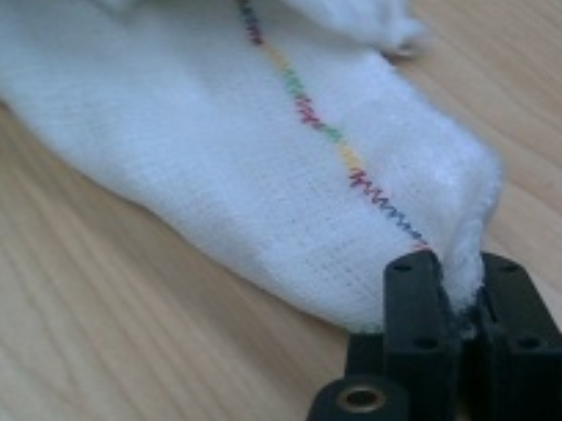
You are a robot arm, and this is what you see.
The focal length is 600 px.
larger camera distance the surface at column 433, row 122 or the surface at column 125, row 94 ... the surface at column 125, row 94
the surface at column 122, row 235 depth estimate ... 0.144 m
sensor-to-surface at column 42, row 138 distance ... 0.149 m
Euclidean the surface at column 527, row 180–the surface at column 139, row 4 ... 0.107 m
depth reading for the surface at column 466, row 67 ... 0.174 m
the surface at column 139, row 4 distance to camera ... 0.158 m
